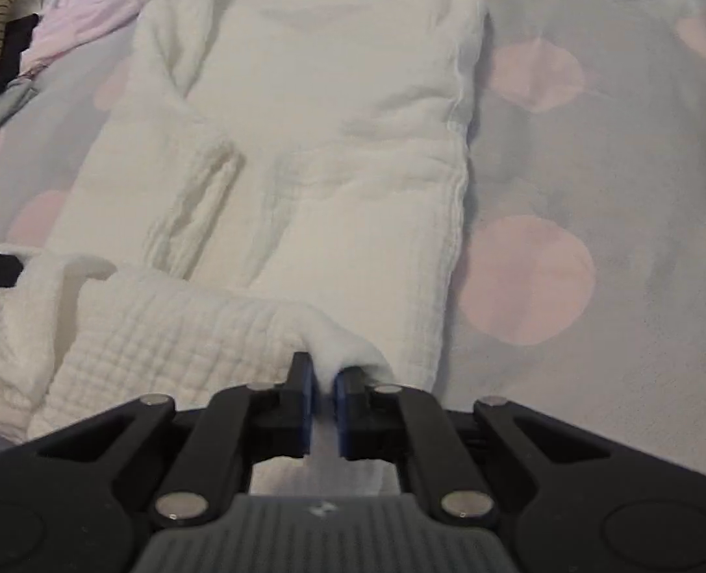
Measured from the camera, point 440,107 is 243 millimeters away.
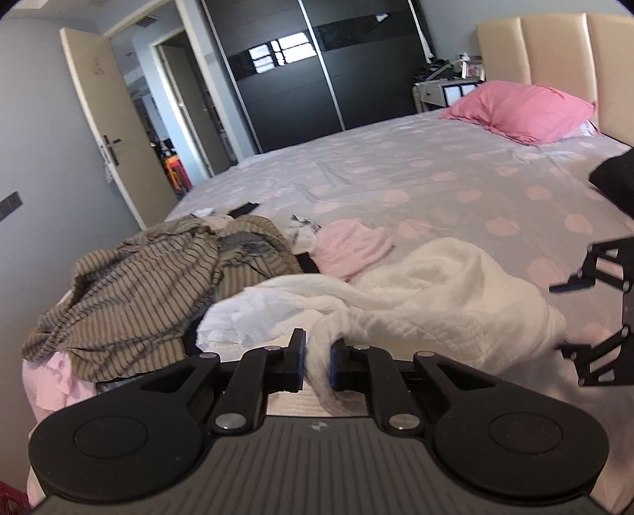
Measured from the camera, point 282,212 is 820 millimeters away.
